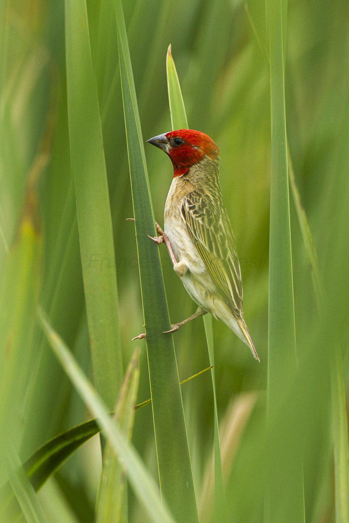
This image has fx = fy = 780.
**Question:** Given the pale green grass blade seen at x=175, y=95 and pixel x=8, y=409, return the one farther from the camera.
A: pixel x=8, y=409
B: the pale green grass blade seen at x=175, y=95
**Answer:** B

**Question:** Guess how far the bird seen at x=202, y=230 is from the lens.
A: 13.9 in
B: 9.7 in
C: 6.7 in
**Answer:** A

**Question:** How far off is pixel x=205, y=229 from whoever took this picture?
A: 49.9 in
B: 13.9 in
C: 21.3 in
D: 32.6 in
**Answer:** B

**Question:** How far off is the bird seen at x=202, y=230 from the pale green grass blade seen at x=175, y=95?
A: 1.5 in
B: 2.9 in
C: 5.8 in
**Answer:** B

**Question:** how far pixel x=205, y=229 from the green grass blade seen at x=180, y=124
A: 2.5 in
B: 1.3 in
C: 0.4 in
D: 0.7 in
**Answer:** A

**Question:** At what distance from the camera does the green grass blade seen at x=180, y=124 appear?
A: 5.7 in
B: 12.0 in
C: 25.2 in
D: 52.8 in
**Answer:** B

